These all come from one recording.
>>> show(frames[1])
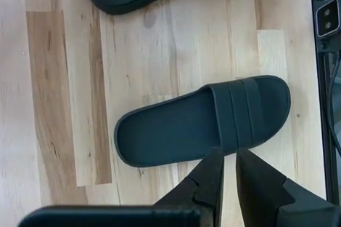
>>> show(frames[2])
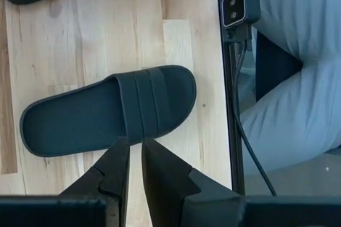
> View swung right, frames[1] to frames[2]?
yes
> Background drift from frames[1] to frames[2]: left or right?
left
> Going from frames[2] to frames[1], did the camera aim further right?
no
